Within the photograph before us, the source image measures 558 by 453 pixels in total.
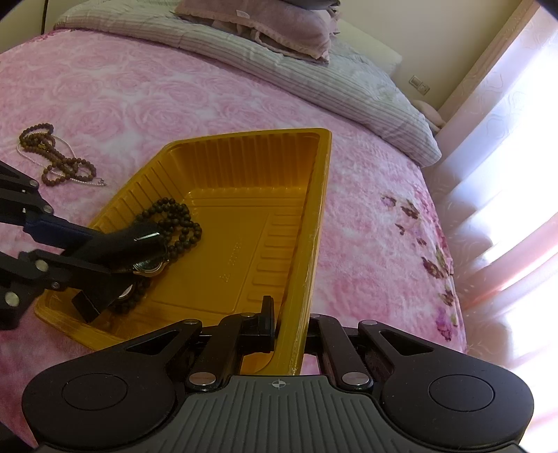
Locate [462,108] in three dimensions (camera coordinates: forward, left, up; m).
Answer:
(1.224, -1.202, 0.872)

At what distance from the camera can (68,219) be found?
0.728ft

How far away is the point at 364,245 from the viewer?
0.390 metres

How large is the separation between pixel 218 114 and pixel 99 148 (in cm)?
23.9

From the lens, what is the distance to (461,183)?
113.3 centimetres

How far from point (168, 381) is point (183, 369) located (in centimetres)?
1.4

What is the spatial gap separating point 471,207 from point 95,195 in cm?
144.0

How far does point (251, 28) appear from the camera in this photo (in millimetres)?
561

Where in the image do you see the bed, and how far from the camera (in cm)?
[140,90], 40.4 cm

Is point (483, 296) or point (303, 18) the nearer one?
point (303, 18)

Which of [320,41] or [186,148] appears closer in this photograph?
[186,148]

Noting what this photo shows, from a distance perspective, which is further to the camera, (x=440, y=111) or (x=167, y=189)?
(x=440, y=111)

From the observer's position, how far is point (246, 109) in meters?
0.501

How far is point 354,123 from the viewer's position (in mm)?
689

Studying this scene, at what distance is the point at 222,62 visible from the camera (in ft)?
1.969

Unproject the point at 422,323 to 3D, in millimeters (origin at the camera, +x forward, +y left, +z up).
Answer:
(339, -217, -124)

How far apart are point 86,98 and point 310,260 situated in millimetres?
512

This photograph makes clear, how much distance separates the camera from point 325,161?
19.6 centimetres
